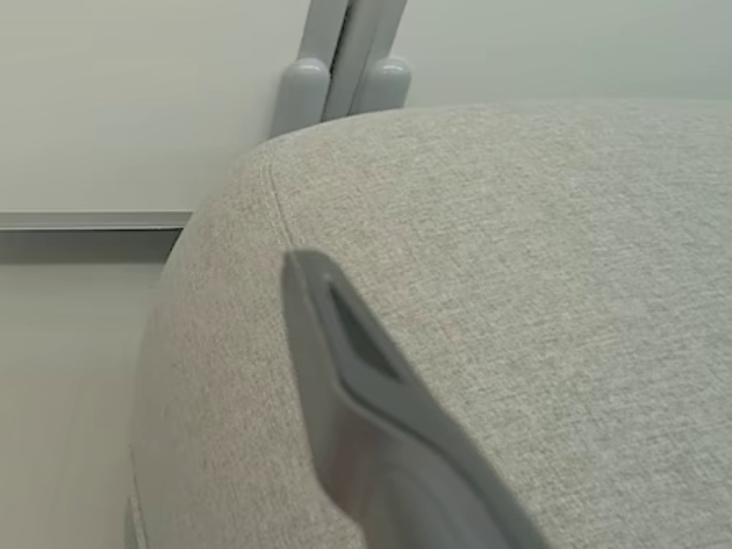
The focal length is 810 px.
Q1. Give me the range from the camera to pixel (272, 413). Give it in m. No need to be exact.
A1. About 0.30 meters.

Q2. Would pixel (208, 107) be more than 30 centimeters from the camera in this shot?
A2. Yes.

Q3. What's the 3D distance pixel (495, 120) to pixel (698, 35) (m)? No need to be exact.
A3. About 0.45 meters.

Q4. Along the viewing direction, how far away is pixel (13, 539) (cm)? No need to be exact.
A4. About 52 centimeters.

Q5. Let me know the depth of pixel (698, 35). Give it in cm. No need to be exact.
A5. About 77 centimeters.

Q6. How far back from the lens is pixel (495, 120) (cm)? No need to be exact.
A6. About 40 centimeters.

